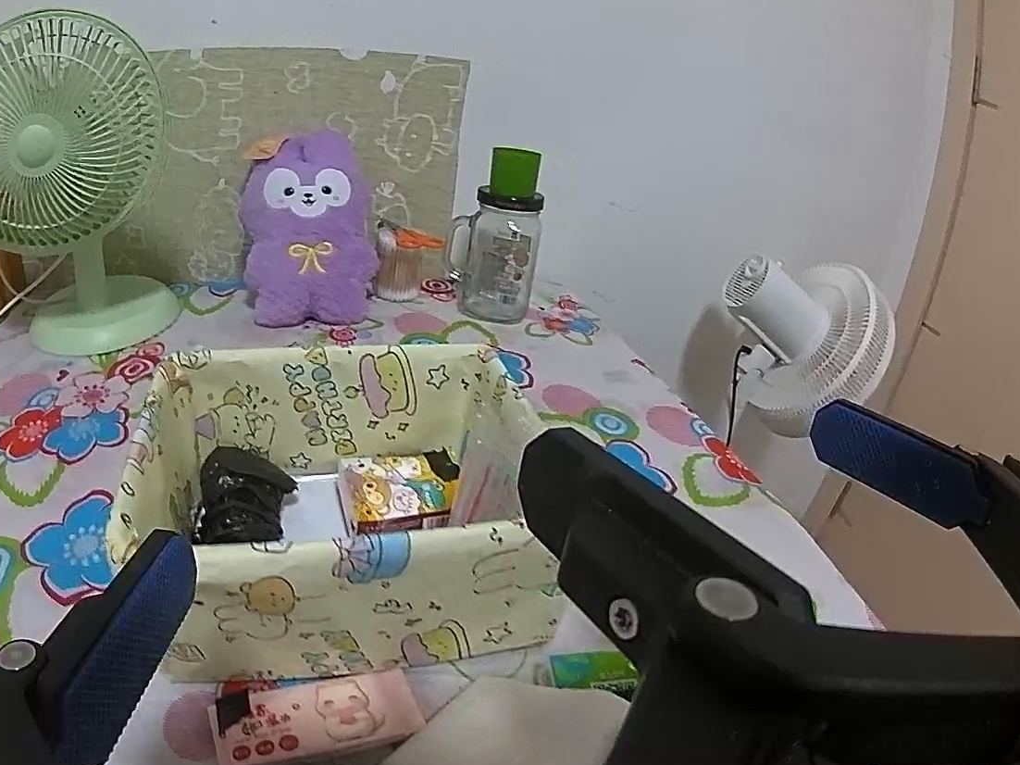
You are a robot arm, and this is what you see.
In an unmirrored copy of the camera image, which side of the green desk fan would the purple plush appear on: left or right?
Right.
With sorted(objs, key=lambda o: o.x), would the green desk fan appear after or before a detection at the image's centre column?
Before.
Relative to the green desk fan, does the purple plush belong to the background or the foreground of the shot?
The background.
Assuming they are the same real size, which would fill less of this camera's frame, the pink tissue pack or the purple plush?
The purple plush.
